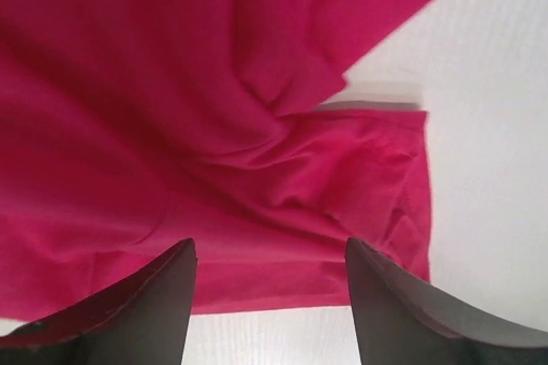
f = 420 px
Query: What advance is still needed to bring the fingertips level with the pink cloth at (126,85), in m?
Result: roughly 0.049 metres
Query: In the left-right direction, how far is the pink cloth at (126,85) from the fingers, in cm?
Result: left by 5.3 centimetres
